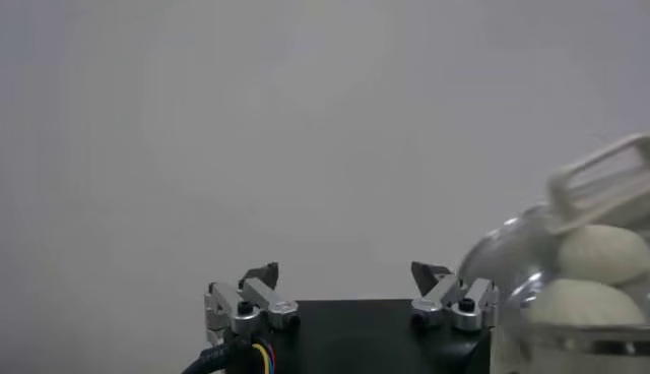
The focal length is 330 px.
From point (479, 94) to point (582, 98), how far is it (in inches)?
7.02

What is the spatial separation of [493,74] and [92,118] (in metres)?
0.727

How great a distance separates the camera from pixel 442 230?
59.9 centimetres

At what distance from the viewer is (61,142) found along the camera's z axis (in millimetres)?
609

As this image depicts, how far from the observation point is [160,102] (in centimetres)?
60.7

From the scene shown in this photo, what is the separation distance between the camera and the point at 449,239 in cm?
60.0

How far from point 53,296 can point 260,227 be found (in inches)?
16.27

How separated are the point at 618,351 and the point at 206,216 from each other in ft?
1.885

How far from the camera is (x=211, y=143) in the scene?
60.3cm

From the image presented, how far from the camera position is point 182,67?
611 mm

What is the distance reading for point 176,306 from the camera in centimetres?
61.6

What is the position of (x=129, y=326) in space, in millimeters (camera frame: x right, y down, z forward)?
(-372, 255, 619)

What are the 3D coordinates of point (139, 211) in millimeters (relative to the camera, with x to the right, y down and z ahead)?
(-347, 40, 610)

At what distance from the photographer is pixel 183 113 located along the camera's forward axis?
0.606 m

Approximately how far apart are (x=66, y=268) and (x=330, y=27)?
0.660 metres

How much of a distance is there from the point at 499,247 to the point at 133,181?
1.977 ft

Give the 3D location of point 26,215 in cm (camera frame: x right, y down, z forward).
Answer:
(-55.9, 4.8, 61.2)

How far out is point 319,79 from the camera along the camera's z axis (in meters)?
0.599
